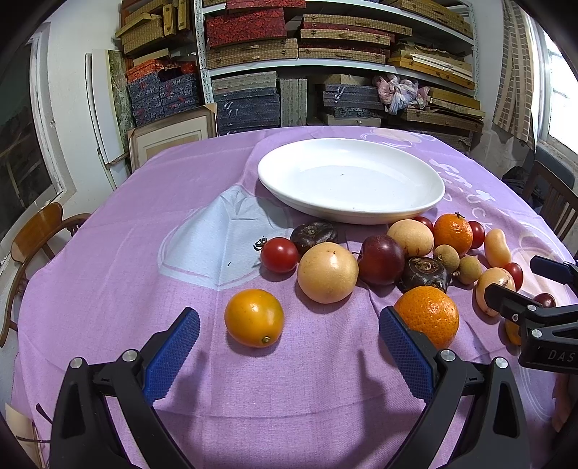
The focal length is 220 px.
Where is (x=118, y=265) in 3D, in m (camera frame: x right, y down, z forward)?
(-0.208, 0.024, 0.209)

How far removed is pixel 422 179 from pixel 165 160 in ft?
1.967

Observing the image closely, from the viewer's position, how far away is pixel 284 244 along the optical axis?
0.586 feet

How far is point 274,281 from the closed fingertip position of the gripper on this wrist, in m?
0.054

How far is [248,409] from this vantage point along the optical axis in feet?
0.350

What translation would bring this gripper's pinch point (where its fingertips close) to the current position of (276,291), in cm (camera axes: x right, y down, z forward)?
(-1.1, 0.2, 4.5)

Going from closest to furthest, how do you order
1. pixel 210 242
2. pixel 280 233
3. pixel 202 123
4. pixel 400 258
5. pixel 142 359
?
pixel 142 359, pixel 400 258, pixel 210 242, pixel 280 233, pixel 202 123

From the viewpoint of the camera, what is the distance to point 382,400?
104 millimetres

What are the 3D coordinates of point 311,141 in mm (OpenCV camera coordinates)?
(38, -186, 364)

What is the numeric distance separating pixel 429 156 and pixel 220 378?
570 millimetres

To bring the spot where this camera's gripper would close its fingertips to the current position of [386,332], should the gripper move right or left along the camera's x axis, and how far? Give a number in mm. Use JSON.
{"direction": "right", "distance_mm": 49}

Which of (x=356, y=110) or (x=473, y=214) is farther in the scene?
(x=356, y=110)

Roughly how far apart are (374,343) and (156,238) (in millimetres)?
260

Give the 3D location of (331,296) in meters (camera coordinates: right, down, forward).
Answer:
(0.028, 0.035, 0.149)

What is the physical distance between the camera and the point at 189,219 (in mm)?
264

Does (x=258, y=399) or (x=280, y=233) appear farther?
(x=280, y=233)

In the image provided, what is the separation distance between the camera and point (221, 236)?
22.3 centimetres

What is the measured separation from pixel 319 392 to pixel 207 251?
15.3 cm

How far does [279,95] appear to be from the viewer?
113.2 centimetres

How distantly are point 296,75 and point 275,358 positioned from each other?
1521 millimetres

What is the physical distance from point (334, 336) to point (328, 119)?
1.373 metres

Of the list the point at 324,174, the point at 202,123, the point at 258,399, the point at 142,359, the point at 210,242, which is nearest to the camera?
the point at 142,359

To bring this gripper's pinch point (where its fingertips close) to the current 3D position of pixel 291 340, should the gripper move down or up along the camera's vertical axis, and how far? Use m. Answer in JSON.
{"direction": "down", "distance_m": 0.030}

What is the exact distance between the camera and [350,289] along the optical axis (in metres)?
0.153

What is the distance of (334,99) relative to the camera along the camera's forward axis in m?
1.113

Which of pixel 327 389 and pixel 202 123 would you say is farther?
pixel 202 123

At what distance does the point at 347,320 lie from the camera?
0.494ft
